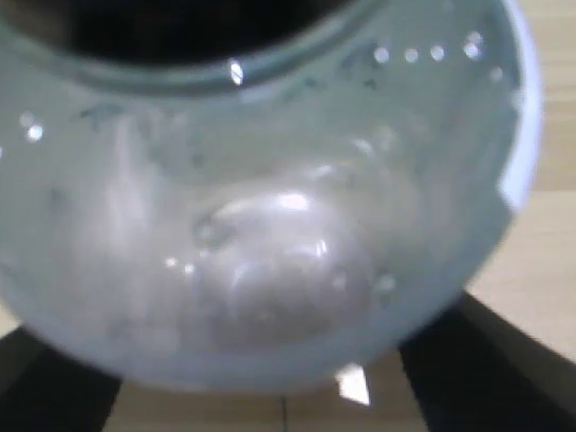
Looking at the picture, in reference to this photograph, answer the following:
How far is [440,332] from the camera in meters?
0.104

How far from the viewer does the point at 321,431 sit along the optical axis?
183 mm

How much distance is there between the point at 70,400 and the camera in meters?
0.088

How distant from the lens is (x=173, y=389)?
7.49 inches

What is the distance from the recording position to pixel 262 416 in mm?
185

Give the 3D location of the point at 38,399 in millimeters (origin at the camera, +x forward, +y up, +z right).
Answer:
(75, -26, -36)

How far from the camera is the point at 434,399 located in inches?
4.25

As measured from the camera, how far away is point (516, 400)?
77 mm

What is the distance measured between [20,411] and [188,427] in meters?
0.124

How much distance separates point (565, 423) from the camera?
0.066 m

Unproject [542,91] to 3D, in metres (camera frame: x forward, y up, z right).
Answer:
(0.224, 0.053, 0.108)

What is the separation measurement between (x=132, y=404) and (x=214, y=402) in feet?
0.096

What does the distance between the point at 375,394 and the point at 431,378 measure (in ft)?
0.270

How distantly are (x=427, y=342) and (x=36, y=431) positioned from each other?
0.074 metres

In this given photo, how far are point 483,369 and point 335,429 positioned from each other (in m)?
0.108

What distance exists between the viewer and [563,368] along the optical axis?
3.22 inches

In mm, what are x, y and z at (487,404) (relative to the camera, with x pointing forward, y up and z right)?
(86, -30, 32)

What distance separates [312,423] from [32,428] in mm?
125
